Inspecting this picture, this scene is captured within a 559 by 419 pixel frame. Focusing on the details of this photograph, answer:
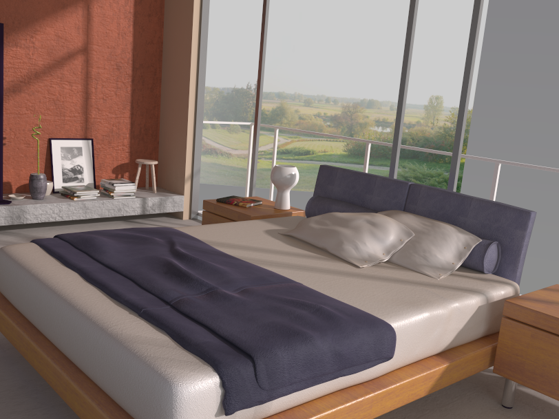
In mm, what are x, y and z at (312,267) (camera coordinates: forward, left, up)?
(3280, -176, -311)

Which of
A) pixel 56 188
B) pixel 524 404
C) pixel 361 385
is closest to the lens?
pixel 361 385

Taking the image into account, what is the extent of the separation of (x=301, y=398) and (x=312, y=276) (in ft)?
2.98

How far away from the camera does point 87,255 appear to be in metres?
3.11

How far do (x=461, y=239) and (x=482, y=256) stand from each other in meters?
0.16

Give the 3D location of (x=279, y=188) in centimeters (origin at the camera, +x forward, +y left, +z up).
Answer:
(476, 0, 17)

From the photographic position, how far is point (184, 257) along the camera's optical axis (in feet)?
10.1

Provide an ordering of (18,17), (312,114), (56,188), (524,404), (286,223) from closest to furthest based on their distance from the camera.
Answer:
(524,404) → (286,223) → (18,17) → (56,188) → (312,114)

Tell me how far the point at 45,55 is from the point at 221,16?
17.5 metres

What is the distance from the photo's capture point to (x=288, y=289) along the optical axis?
2.82 m

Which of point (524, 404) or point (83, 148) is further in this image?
point (83, 148)

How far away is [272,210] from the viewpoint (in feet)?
15.5

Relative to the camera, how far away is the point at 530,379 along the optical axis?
2935mm

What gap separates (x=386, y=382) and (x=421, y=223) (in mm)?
1308

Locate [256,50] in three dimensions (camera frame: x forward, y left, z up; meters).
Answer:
(22.79, 0.86, 5.90)

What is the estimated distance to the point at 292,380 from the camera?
7.18 feet

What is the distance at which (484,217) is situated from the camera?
3.60m

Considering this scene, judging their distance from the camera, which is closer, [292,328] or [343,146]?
[292,328]

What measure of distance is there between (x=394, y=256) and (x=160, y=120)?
4187 millimetres

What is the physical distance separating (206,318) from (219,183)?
21512 millimetres

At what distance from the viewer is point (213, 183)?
77.8 feet

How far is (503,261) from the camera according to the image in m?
3.49

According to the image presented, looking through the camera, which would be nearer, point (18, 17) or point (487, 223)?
point (487, 223)
